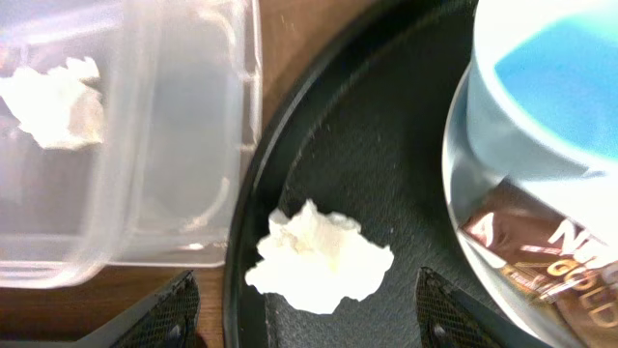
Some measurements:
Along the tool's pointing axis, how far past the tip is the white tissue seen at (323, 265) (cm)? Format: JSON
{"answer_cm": 3.8}
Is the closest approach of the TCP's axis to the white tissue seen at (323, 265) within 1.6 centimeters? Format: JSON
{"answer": false}
